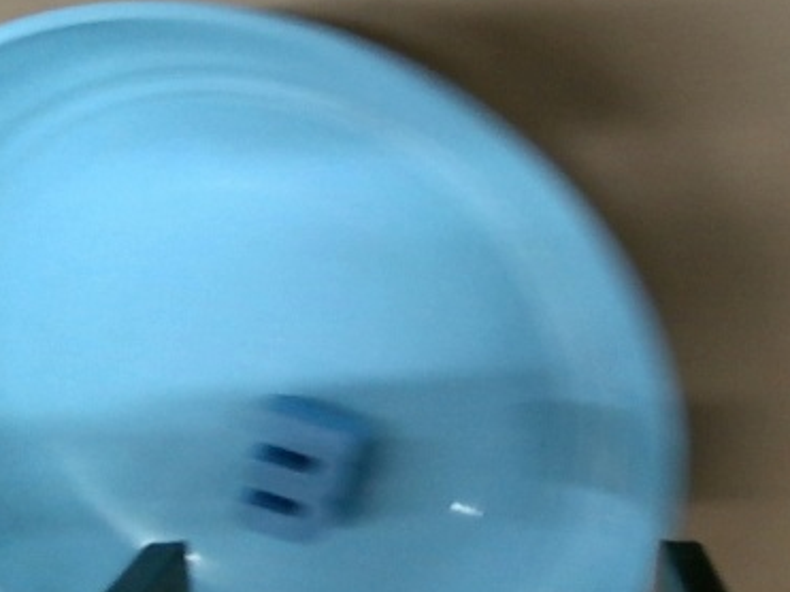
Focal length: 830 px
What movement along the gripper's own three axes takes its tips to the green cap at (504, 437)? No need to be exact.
I can't spot any green cap.
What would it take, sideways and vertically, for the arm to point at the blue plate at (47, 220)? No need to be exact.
0.09 metres left, 0.07 metres up
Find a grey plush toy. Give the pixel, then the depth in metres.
This photo doesn't show any grey plush toy.
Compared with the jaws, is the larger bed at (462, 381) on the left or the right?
The camera can't see the larger bed from here.
